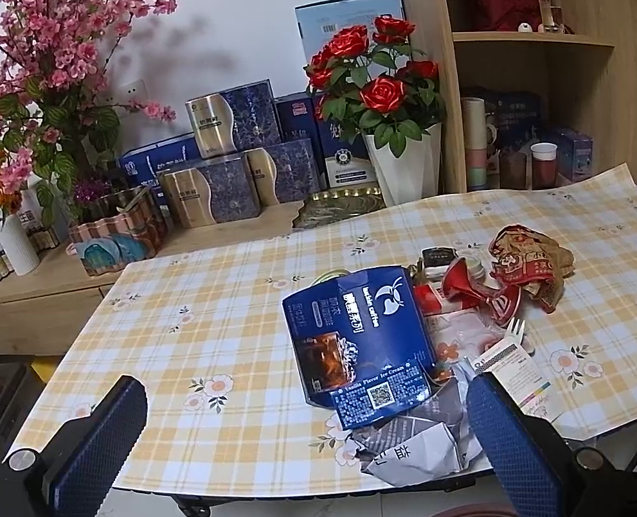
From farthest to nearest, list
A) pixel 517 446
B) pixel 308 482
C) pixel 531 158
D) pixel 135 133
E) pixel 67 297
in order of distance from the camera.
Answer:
pixel 135 133
pixel 67 297
pixel 531 158
pixel 308 482
pixel 517 446

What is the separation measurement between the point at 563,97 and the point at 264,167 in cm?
86.0

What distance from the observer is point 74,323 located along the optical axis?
3.171 feet

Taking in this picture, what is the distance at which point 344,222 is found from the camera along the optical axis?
81.2 centimetres

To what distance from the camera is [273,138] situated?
951 mm

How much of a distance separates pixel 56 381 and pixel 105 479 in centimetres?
59.0

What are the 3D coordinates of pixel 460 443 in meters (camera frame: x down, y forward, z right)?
(0.163, 0.307, 0.127)

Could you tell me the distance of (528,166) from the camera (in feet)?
2.725

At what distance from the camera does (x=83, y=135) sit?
1011 mm

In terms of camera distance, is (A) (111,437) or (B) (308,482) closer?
(A) (111,437)

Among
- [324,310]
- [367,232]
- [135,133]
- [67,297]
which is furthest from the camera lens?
[135,133]

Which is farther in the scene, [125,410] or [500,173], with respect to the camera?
[500,173]

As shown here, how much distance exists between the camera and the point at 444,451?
0.955 ft

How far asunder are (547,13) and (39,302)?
5.010ft

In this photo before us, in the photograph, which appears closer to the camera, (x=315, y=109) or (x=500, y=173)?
(x=500, y=173)

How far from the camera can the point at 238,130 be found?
0.935 m

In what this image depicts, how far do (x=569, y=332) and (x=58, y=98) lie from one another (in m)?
1.223

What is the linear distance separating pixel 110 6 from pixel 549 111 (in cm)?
123.8

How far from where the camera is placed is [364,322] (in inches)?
17.39

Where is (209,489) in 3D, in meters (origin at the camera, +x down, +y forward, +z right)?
(0.235, 0.342, -0.109)

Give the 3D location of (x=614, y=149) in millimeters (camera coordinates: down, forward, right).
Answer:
(-262, 731, 713)

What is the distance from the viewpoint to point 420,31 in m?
0.779

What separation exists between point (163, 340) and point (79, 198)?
73.0cm
